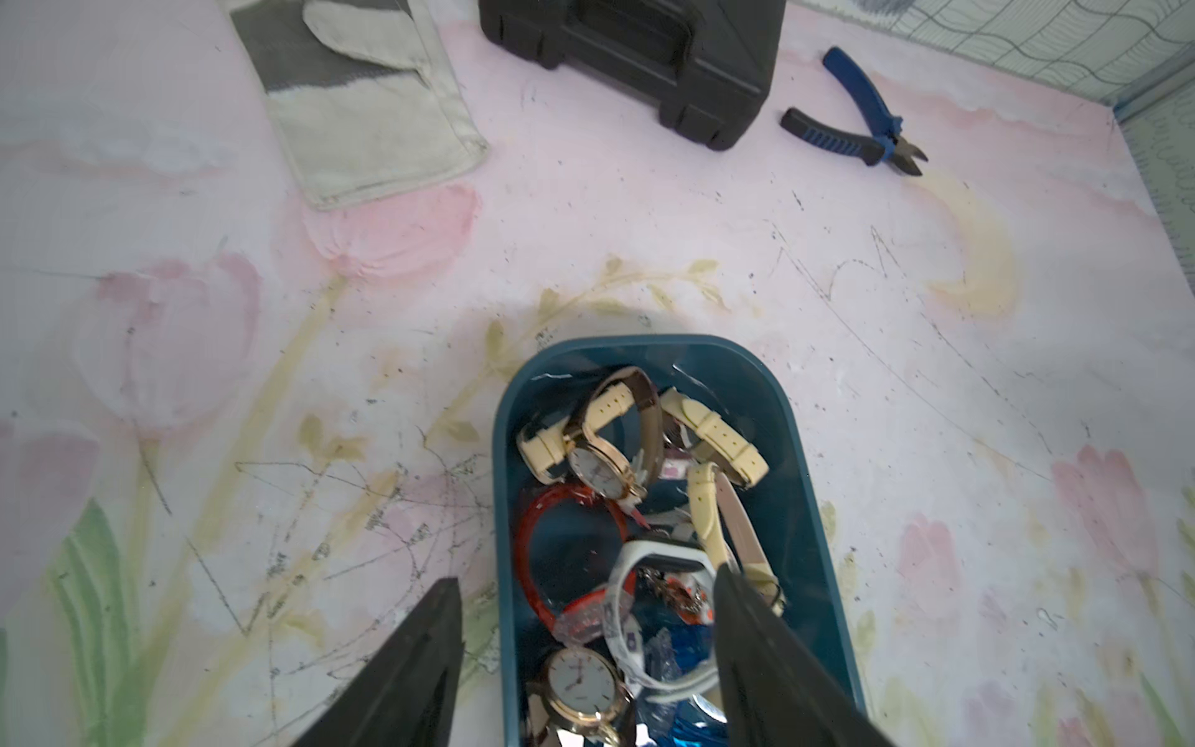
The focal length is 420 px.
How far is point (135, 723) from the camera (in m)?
0.185
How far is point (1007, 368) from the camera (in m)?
0.376
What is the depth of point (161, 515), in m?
0.208
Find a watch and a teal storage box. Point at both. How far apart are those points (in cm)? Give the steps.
Watch: pixel (599, 465), depth ≈ 21.0 cm
Teal storage box: pixel (699, 364), depth ≈ 24.8 cm
Offset in the image plane ≈ 7.6 cm
Depth offset = 24.8 - 21.0 = 3.8 cm
Straight-line distance = √(offset in the image plane² + depth offset²) = √(7.6² + 3.8²) = 8.5 cm
